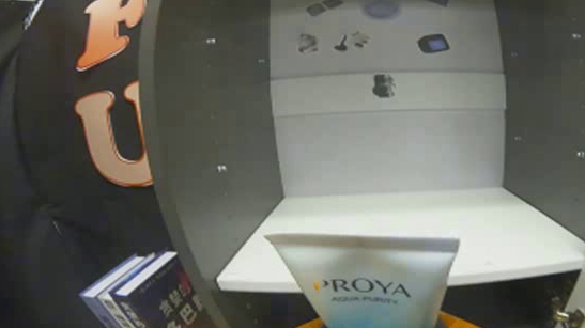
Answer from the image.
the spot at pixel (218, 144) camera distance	0.36 m.
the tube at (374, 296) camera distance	0.09 m.
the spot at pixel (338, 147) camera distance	0.55 m.
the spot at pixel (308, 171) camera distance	0.57 m.
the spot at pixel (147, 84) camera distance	0.25 m.
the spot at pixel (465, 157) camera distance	0.52 m.
